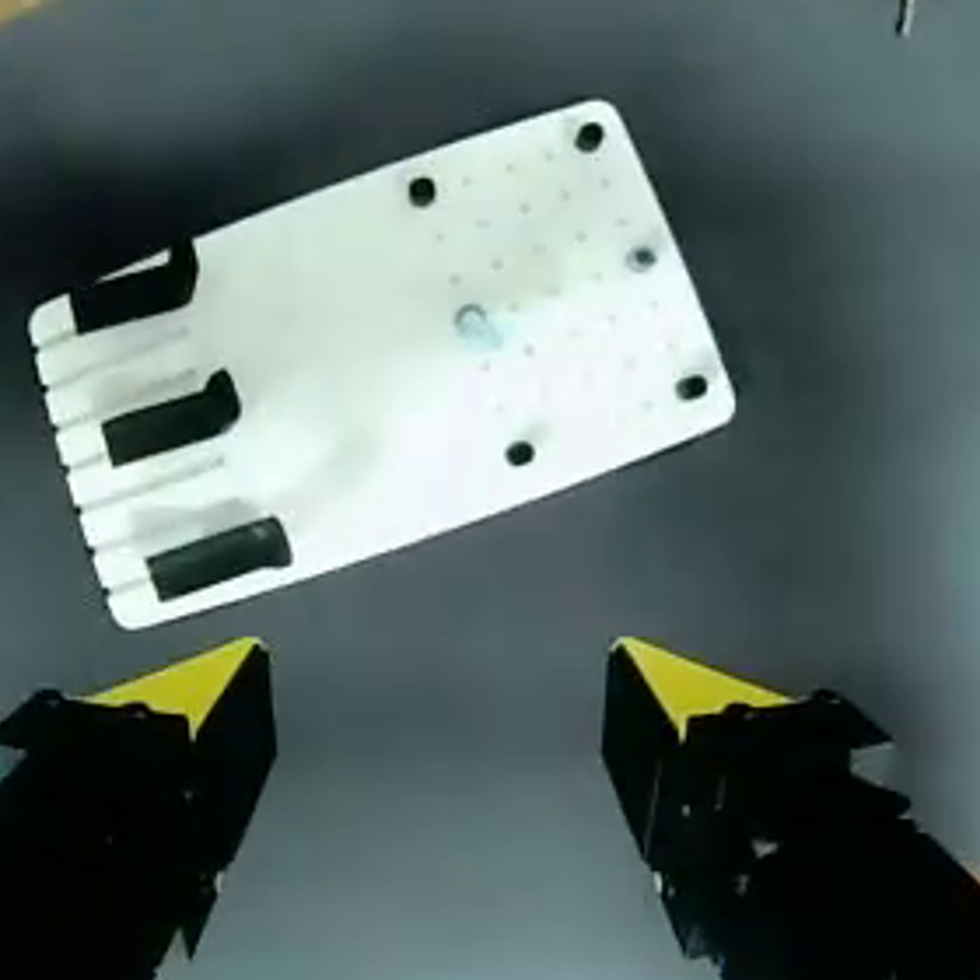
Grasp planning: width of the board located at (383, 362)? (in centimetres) 16.2 cm
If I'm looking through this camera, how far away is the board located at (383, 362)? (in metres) 0.315 m
